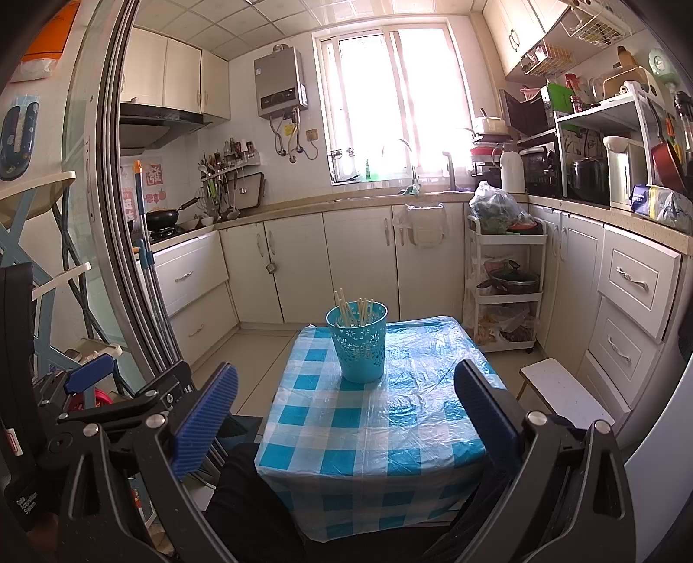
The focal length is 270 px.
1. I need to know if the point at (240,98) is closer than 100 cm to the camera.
nope
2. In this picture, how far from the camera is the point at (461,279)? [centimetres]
about 132.6 cm
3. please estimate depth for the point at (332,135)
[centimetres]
about 170.9 cm
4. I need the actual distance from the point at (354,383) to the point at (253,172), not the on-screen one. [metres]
about 1.859 m
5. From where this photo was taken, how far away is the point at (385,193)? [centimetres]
about 171.7 cm
